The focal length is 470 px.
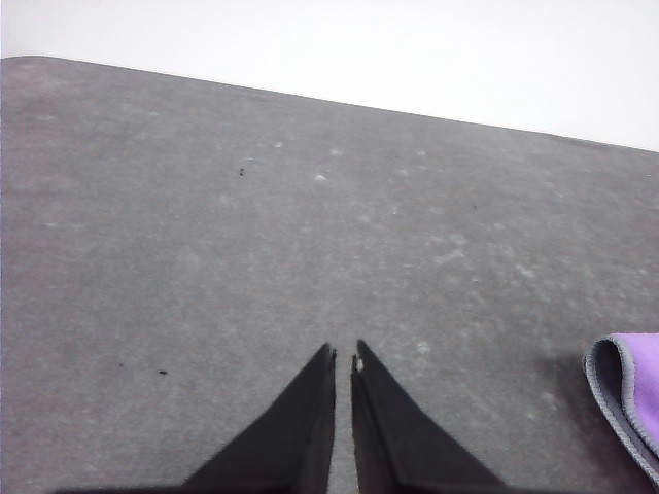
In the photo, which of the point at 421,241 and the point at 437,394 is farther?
the point at 421,241

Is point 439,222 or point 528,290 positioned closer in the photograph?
point 528,290

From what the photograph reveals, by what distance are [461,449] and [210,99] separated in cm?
62.6

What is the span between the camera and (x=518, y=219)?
1.568 feet

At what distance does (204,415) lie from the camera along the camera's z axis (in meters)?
0.233

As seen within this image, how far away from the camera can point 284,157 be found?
509mm

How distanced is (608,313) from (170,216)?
1.157ft

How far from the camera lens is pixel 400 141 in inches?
24.31

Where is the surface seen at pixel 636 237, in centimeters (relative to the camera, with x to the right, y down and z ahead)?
(30.6, -0.9, 49.0)

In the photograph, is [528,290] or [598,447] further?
[528,290]

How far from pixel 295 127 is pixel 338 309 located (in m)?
0.342

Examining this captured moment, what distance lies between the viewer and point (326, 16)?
641mm

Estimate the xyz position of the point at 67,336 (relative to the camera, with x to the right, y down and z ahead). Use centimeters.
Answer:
(-15.2, 4.9, 25.9)

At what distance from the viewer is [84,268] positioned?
308 millimetres

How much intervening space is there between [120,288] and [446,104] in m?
0.565

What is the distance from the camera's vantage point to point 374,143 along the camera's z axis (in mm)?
593

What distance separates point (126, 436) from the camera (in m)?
0.217

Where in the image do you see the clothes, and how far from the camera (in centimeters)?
[630, 395], 25.7 centimeters
